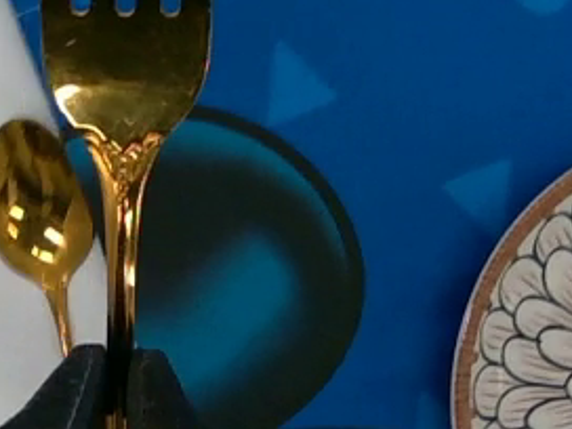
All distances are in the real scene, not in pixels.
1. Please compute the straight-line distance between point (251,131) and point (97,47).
8 inches.
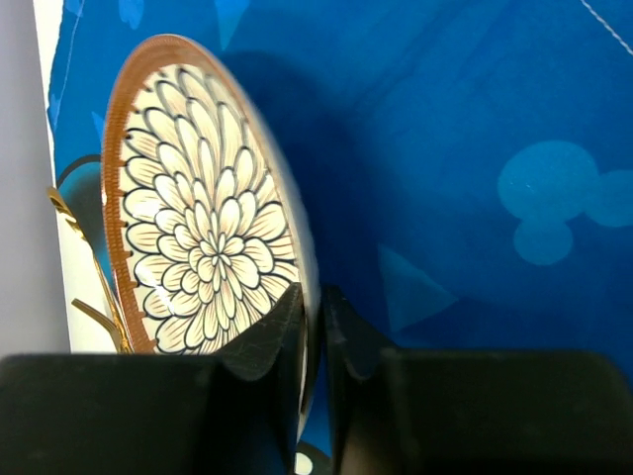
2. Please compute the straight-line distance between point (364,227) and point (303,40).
3 inches.
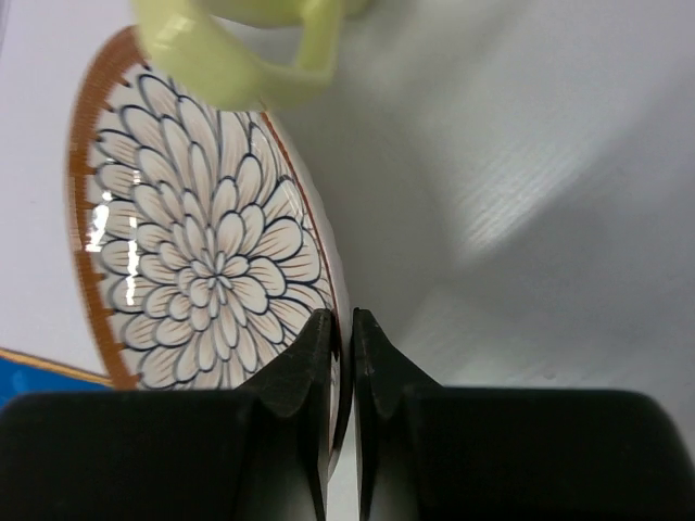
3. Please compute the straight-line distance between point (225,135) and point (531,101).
5 inches.
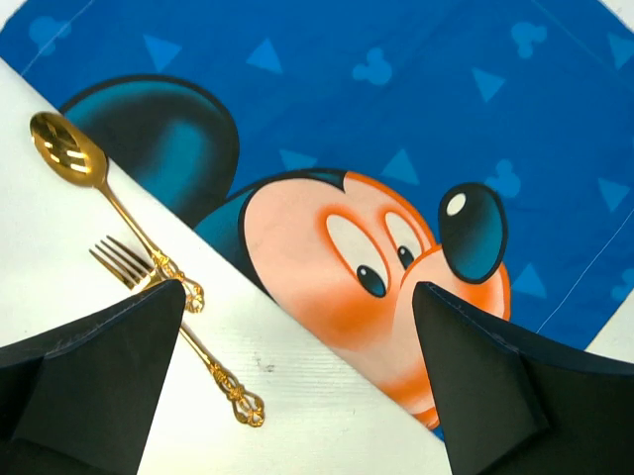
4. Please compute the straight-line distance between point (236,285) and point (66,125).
7 inches.
